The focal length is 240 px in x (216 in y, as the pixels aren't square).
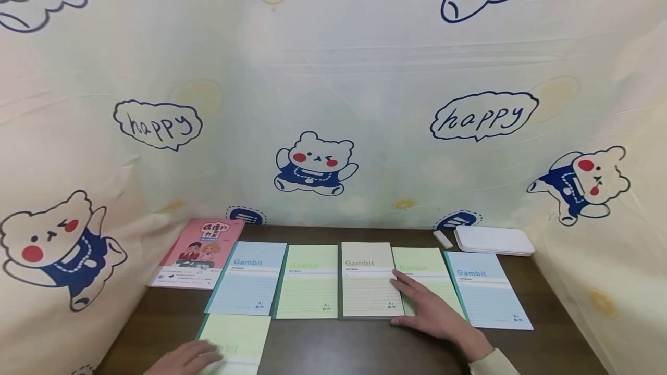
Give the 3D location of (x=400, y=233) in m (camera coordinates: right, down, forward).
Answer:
(0.185, 0.165, 0.788)

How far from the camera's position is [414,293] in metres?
0.534

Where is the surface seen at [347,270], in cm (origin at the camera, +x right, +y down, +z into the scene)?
(1.1, 23.8, 62.6)

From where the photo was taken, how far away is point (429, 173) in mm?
583

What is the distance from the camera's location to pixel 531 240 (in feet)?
2.312

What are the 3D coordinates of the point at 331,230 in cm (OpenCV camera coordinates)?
(-3.6, 15.3, 77.2)

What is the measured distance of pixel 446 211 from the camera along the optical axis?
2.294 ft

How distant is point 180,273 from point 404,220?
622 mm

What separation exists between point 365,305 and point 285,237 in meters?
0.326

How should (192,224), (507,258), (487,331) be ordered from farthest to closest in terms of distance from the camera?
(192,224), (507,258), (487,331)

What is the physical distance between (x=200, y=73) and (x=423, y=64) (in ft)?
1.171

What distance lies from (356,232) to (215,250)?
0.414m

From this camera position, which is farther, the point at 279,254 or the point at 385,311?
the point at 279,254

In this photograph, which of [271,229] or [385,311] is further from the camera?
[271,229]

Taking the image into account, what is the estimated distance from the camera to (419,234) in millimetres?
773

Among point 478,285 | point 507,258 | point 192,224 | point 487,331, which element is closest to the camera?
point 487,331

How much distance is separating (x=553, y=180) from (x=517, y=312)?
36.3cm

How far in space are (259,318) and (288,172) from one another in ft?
1.218

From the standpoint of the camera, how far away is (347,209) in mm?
686

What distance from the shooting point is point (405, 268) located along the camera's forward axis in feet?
2.156

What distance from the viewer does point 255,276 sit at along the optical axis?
0.624 meters

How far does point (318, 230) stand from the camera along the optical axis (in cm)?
77.7

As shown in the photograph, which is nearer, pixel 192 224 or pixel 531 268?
pixel 531 268
